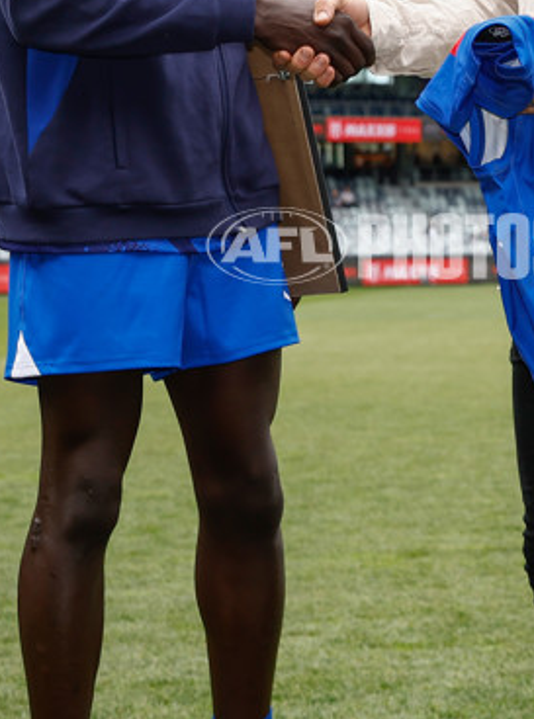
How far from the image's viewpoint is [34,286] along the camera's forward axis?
104 inches

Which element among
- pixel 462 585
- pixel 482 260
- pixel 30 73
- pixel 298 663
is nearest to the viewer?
pixel 30 73

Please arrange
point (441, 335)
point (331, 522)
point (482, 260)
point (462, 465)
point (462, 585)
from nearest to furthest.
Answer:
1. point (462, 585)
2. point (331, 522)
3. point (462, 465)
4. point (441, 335)
5. point (482, 260)

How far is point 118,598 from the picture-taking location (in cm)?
551

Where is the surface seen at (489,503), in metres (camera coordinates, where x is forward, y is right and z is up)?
(7.26, 0.99, -0.64)

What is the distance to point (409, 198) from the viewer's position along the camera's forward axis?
4247 cm

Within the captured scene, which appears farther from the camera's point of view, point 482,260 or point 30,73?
point 482,260

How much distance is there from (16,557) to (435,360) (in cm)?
973

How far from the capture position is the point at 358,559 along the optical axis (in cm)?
603

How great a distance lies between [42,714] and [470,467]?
5.88 metres

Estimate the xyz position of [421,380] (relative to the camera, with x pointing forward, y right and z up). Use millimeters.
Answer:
(13525, 1274, -170)

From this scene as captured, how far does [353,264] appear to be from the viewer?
35808 mm

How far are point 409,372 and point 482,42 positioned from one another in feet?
39.3

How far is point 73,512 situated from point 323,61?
32.5 inches

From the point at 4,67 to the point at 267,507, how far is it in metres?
0.85

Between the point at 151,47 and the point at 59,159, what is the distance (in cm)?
25

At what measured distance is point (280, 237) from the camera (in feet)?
9.29

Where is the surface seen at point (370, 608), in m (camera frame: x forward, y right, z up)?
(5.22, 0.33, -0.78)

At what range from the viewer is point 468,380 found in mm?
13473

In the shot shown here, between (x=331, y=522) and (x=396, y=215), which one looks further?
(x=396, y=215)

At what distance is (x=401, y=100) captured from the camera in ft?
137

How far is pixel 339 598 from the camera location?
537 centimetres

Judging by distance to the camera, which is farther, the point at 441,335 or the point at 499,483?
the point at 441,335
